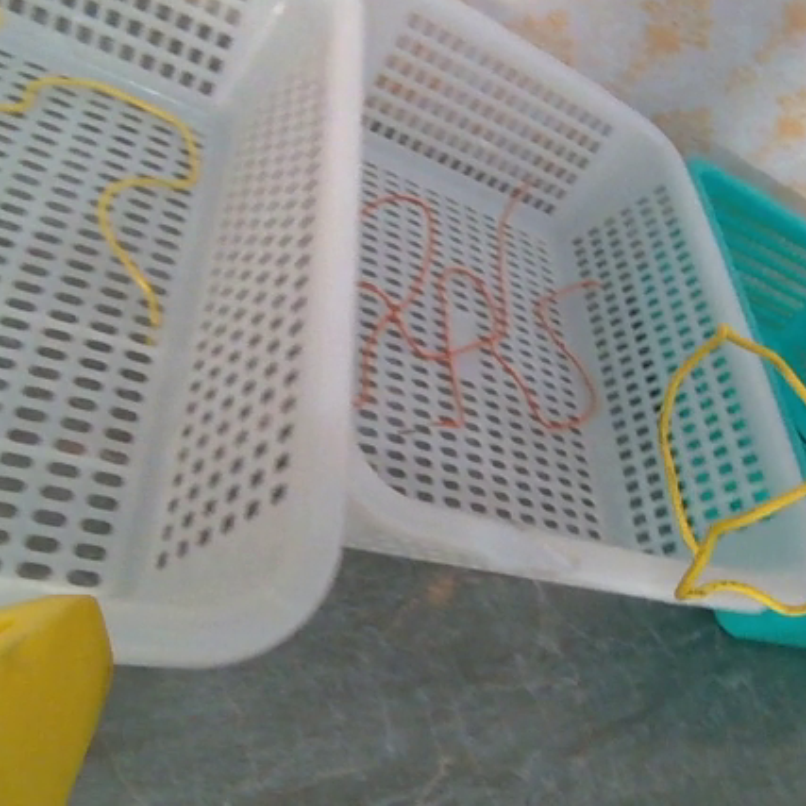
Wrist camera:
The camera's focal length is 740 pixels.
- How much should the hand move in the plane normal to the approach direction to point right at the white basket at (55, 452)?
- 15.3 cm to the left and 7.9 cm down.
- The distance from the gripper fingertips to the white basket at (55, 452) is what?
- Approx. 23.4 cm.
